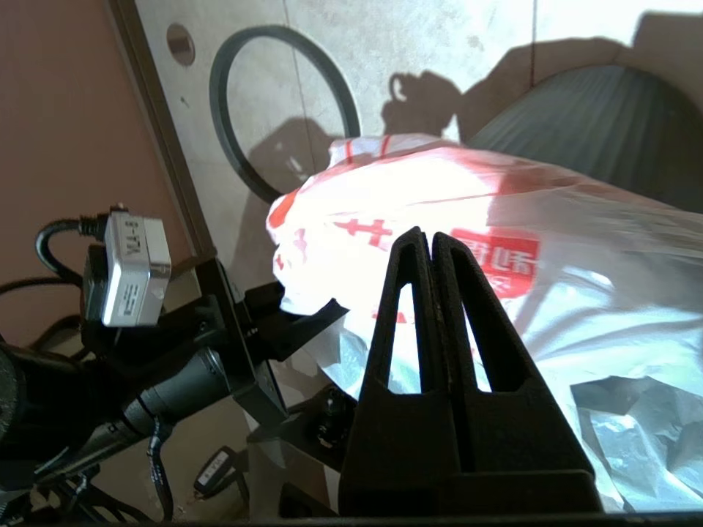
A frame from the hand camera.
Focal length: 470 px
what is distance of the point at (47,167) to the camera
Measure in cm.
71.9 cm
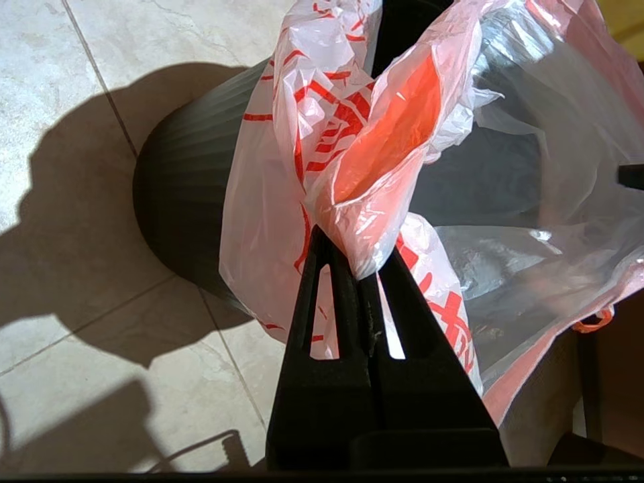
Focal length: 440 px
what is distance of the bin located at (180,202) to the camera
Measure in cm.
33.6 cm
